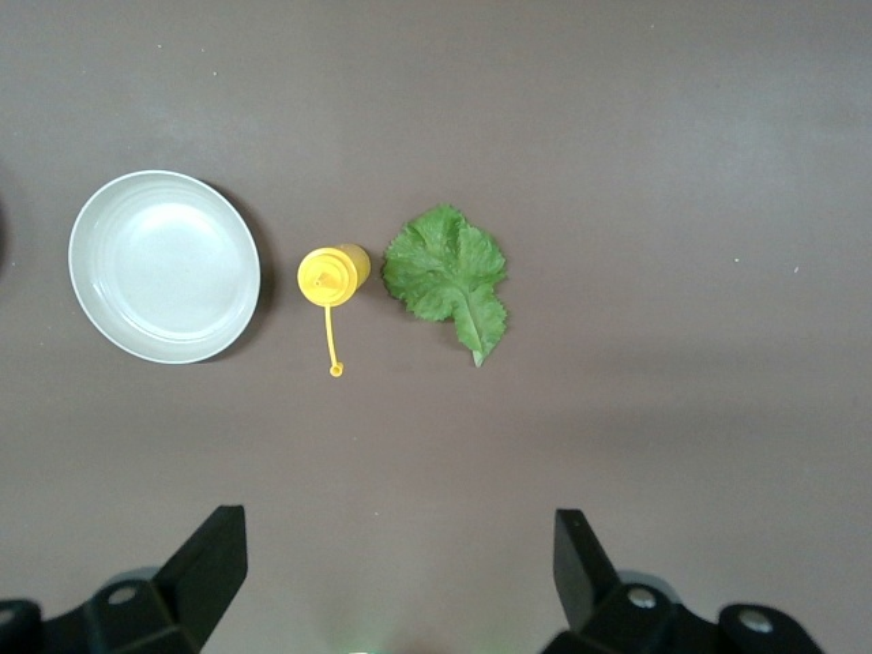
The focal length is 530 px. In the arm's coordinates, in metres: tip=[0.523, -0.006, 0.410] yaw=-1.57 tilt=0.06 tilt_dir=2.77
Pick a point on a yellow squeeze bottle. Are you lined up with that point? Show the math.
Yellow squeeze bottle: at (331, 273)
Spot straight below the gripper: (433, 322)
Gap right in the image ≈ -0.074 m
Gap up in the image ≈ 0.061 m
Image right, in the arm's axes = (cos(yaw), sin(yaw)) = (cos(-1.57), sin(-1.57)) = (0.001, -1.000)
Image up, in the arm's axes = (-sin(yaw), cos(yaw)) = (1.000, 0.001)
Move = gap right × image right + gap up × image up = -0.074 × (0.001, -1.000) + 0.061 × (1.000, 0.001) = (0.061, 0.074) m
New position = tip + move = (0.523, -0.006) + (0.061, 0.074) = (0.584, 0.068) m
Distance to move = √(0.061² + 0.074²) = 0.096 m
Lined up (within 0.02 m)? 0.096 ≥ 0.02, so no
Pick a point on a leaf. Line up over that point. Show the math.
Leaf: at (443, 269)
Spot straight below the gripper: (433, 322)
Gap right in the image ≈ 0.012 m
Gap up in the image ≈ 0.055 m
Image right, in the arm's axes = (cos(yaw), sin(yaw)) = (cos(-1.57), sin(-1.57)) = (0.001, -1.000)
Image up, in the arm's axes = (-sin(yaw), cos(yaw)) = (1.000, 0.001)
Move = gap right × image right + gap up × image up = 0.012 × (0.001, -1.000) + 0.055 × (1.000, 0.001) = (0.055, -0.012) m
New position = tip + move = (0.523, -0.006) + (0.055, -0.012) = (0.578, -0.018) m
Distance to move = √(0.055² + (-0.012)²) = 0.056 m
Already lined up (within 0.02 m)? 0.056 ≥ 0.02, so no
